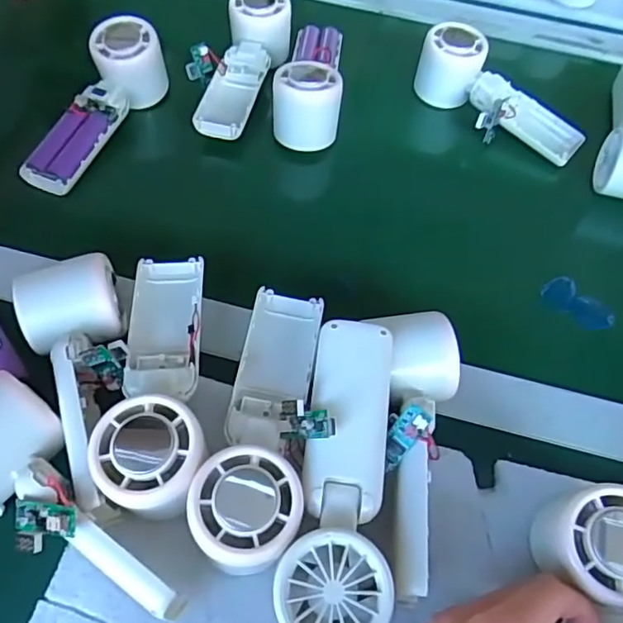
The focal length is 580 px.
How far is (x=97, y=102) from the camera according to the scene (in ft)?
1.561

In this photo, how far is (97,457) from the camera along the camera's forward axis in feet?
0.936

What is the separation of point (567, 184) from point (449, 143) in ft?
0.394

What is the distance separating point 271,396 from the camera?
0.347 metres

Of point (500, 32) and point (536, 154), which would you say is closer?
point (536, 154)

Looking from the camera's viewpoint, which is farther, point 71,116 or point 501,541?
point 71,116

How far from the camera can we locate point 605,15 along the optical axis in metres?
0.622

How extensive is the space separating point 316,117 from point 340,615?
0.369 metres

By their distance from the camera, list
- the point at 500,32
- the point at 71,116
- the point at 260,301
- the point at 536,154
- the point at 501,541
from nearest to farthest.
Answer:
1. the point at 501,541
2. the point at 260,301
3. the point at 71,116
4. the point at 536,154
5. the point at 500,32

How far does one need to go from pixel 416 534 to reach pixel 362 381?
8.2 centimetres

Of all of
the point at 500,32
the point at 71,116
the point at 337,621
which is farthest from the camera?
the point at 500,32

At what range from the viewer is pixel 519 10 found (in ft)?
2.066

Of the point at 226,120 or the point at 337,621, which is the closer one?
the point at 337,621

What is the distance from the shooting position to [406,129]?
0.587m

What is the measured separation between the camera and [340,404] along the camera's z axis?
0.311 metres

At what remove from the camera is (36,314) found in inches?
13.51

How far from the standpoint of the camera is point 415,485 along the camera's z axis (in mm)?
301

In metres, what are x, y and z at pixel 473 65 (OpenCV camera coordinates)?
(0.144, -0.220, 0.514)

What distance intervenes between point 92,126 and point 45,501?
314 millimetres

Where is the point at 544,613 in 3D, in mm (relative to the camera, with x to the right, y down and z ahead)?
(104, 136, 258)

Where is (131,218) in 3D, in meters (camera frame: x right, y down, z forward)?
(-0.160, -0.083, 0.512)

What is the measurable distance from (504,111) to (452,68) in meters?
0.060
